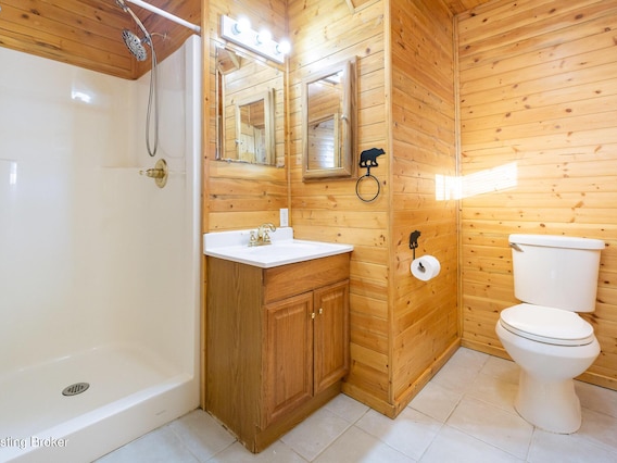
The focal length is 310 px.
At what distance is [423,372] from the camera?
6.18 ft

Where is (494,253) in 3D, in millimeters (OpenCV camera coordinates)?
(1316, 159, 2245)

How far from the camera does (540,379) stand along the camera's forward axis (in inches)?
60.8

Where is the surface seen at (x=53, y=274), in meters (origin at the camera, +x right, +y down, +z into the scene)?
(-1.65, 0.28, 1.89)

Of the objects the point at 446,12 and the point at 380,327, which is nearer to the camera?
the point at 380,327

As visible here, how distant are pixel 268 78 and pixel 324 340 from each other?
158 cm

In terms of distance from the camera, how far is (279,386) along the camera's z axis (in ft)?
4.49

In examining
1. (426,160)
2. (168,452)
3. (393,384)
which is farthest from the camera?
(426,160)

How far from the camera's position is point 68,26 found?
193 centimetres

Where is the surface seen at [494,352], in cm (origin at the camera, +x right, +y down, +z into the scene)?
(132, 86, 225)

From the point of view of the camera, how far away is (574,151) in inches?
76.8

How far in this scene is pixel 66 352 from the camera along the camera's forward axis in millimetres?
1922

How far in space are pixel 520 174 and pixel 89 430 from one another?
2771mm

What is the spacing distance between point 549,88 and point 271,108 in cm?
177

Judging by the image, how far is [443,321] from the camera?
2168 millimetres

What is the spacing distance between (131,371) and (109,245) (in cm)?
88

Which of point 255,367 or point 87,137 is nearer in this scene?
point 255,367

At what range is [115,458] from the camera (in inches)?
49.6

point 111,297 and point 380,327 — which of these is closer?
point 380,327

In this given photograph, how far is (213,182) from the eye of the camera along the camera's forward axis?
163cm

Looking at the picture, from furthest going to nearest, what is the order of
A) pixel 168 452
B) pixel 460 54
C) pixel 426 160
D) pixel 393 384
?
pixel 460 54
pixel 426 160
pixel 393 384
pixel 168 452

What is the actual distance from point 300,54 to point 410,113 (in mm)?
800

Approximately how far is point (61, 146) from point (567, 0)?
3304 mm
